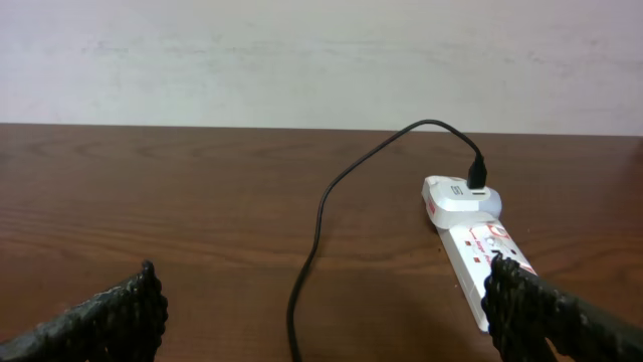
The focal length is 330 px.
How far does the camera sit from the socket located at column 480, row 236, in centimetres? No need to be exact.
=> Somewhere near 31 cm.
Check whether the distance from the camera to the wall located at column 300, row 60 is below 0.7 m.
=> Yes
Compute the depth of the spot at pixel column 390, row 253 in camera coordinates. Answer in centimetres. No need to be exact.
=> It's about 34 cm away.
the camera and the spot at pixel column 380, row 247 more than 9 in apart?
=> Yes
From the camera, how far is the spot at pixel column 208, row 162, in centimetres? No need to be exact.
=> Maybe 51 cm.
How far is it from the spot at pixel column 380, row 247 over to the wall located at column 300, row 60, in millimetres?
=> Close to 360 mm.
